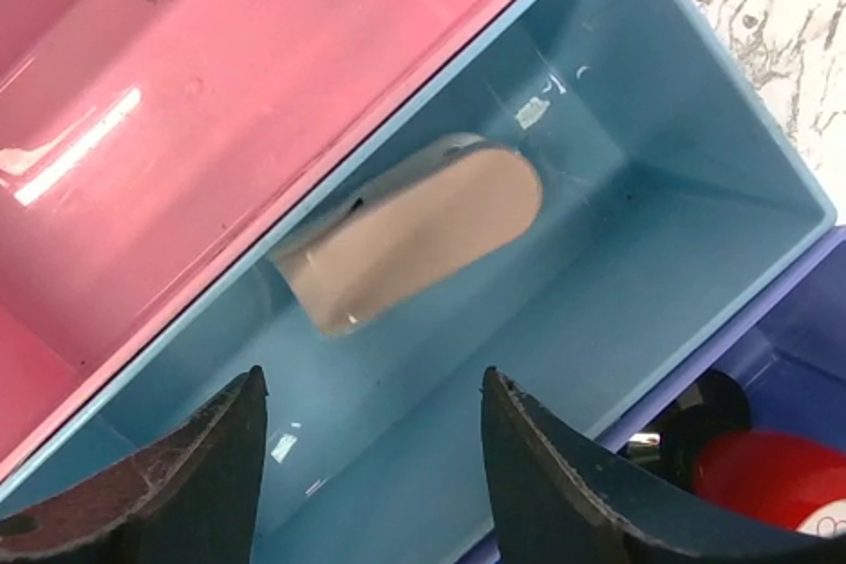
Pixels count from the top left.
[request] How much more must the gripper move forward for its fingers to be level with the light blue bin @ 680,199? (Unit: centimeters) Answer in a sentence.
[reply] The along-axis distance from the fingertips to the light blue bin @ 680,199 works out to 5.7 cm.
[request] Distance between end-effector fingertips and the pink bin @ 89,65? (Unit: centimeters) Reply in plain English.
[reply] Straight-line range from the fingertips to the pink bin @ 89,65: 11.1 cm.
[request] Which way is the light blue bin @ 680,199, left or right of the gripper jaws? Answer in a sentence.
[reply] Measured against the claw, the light blue bin @ 680,199 lies right.
